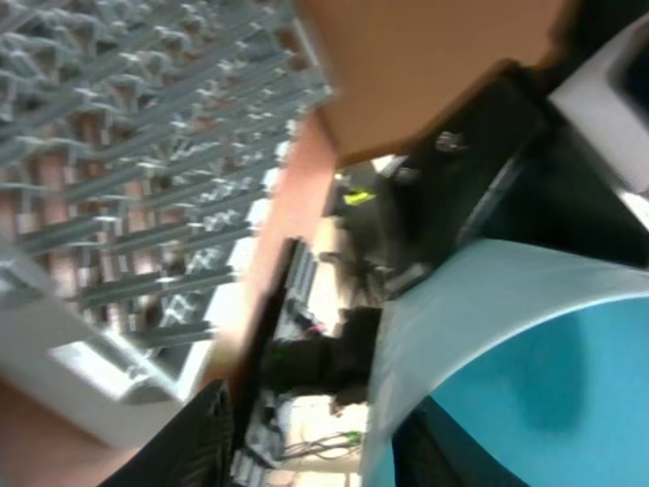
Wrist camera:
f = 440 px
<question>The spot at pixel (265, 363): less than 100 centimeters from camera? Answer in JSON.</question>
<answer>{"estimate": true}</answer>
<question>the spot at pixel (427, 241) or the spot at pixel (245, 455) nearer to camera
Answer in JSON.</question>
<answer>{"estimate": "spot at pixel (427, 241)"}</answer>
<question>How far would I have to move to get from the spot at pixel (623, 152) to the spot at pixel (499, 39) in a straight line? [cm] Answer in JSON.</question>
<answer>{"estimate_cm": 68.9}</answer>
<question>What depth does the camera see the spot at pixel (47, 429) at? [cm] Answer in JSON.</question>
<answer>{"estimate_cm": 27.8}</answer>
